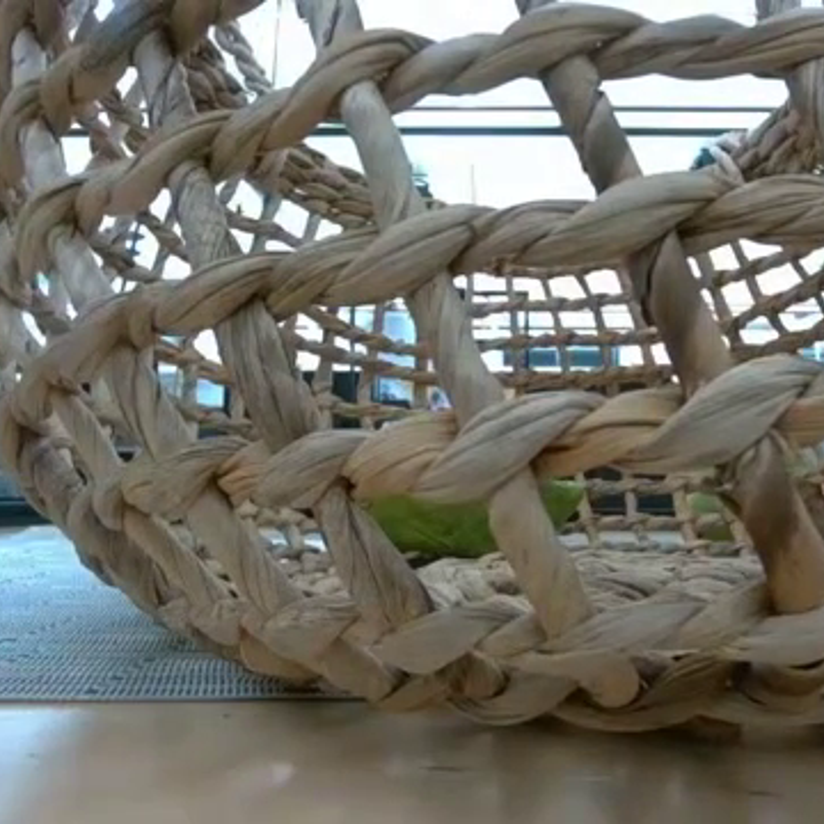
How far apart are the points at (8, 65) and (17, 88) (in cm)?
2.9
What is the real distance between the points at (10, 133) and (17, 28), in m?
0.095
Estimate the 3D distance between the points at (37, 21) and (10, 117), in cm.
11.8
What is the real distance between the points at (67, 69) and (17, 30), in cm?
2.3
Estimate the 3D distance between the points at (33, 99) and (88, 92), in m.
0.030
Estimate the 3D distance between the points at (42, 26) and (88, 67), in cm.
2.3
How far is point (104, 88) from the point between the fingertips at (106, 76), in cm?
0.7
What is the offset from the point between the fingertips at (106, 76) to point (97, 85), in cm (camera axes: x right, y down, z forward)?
-0.7, 0.2, 0.5
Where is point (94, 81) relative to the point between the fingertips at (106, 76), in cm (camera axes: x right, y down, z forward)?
-0.2, 0.5, -0.7
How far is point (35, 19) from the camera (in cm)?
32.2
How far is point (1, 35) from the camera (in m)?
0.319
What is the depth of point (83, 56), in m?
0.328
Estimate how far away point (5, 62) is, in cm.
32.0
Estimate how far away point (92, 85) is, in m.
0.344
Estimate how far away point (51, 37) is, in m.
0.324
